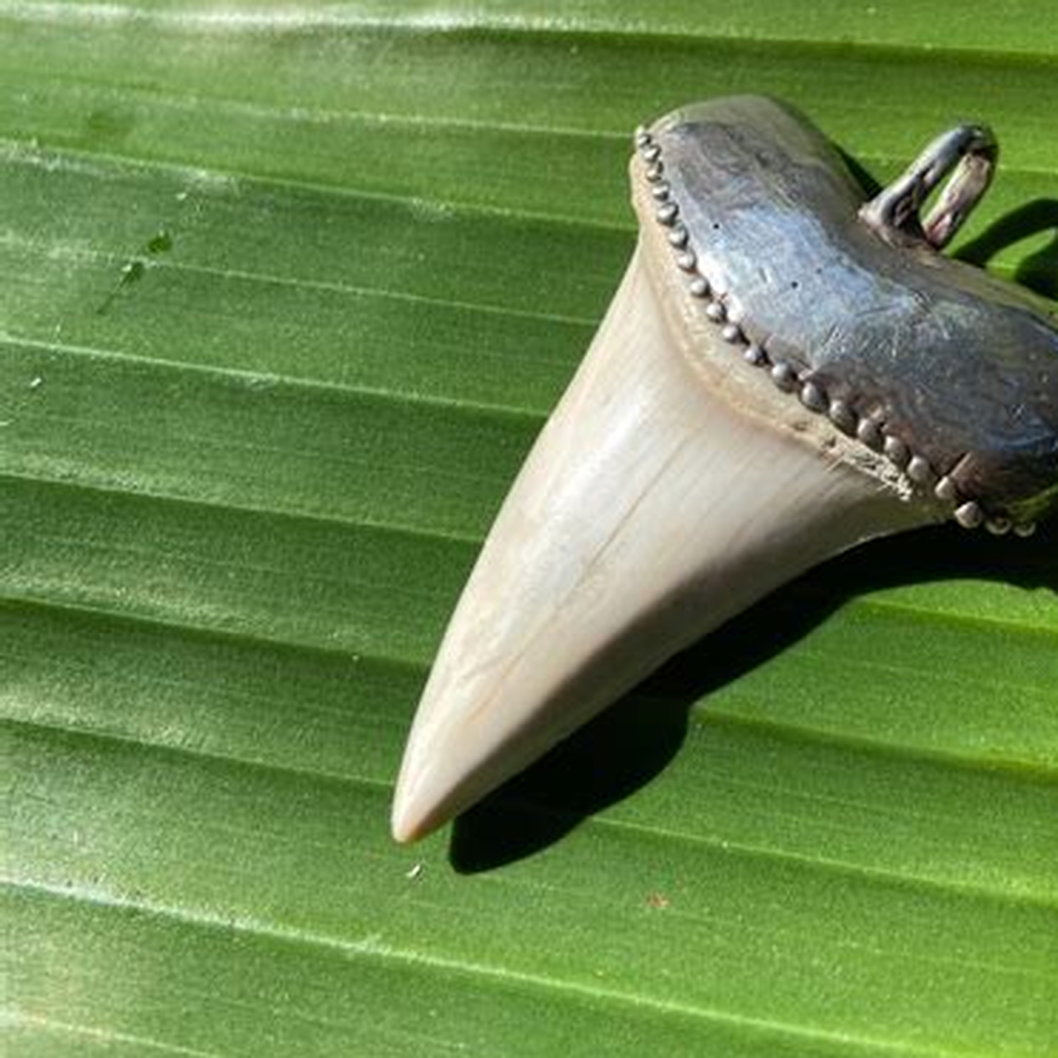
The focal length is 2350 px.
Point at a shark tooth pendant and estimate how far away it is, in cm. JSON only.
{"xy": [754, 429], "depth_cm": 13.5}
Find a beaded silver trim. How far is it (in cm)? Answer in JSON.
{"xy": [791, 372], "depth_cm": 13.2}
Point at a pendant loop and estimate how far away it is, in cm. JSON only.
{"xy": [925, 178], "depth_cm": 13.6}
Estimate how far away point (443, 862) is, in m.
0.139
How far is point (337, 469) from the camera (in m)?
0.145
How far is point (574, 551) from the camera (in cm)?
13.7
